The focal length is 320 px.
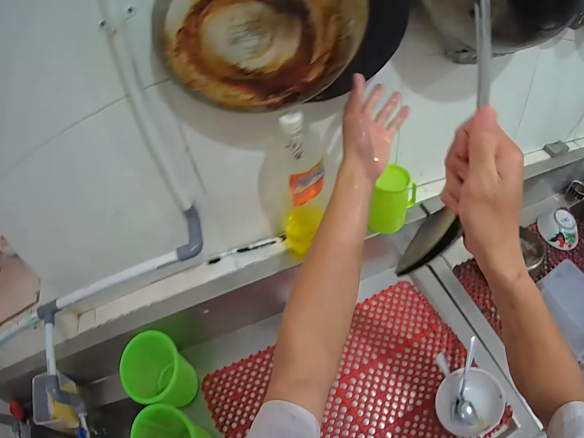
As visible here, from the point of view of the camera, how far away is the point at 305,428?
23.9 centimetres

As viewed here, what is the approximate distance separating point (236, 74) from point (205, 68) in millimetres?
40

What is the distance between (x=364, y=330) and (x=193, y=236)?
0.45 metres

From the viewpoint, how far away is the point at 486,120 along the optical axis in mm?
192

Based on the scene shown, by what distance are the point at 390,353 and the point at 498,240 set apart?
0.56 meters

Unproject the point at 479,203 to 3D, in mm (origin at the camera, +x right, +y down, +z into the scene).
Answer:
(128, -13, 196)

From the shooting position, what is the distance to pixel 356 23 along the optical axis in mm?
309

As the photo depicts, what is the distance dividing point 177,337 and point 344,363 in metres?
0.43

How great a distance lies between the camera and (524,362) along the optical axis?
233 mm

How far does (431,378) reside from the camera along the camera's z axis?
59.8 cm

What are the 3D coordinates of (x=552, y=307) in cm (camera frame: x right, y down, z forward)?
(64.5, 22.3, 59.0)

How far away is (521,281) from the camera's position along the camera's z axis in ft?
0.67

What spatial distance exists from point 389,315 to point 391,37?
0.61 meters

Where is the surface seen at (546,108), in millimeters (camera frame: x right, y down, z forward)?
(708, -350, 680)

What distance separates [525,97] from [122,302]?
1.15m

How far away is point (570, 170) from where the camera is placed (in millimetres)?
830

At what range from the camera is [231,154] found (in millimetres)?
543

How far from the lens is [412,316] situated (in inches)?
28.10

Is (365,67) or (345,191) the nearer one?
(345,191)
